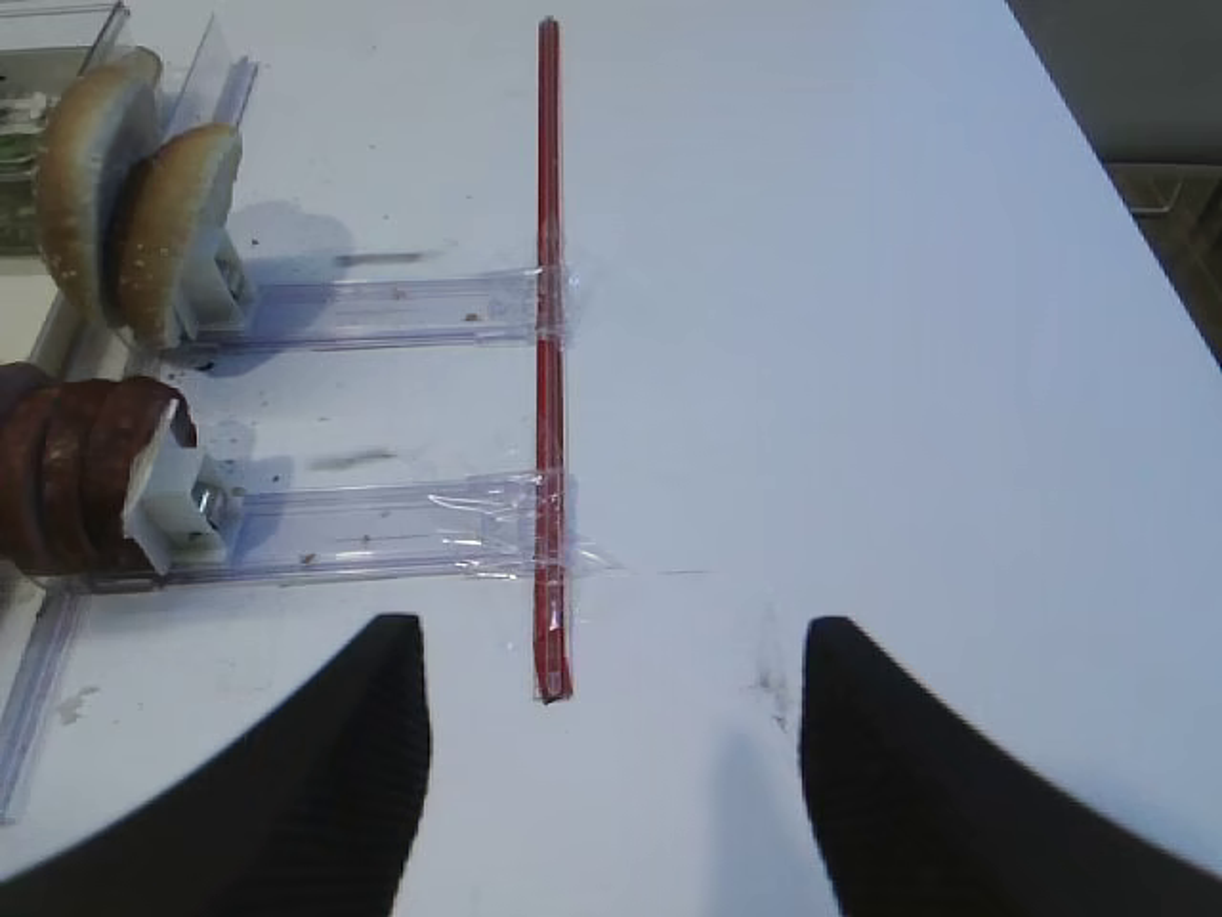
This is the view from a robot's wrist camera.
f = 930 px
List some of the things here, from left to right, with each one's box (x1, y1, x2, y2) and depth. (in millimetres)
brown burger patty: [0, 386, 59, 575]; 286 mm
brown burger patty: [42, 380, 116, 571]; 287 mm
clear plastic rail: [76, 472, 538, 592]; 335 mm
brown burger patty: [80, 376, 197, 569]; 298 mm
clear plastic rail: [164, 269, 538, 361]; 401 mm
red strip: [533, 17, 573, 703]; 317 mm

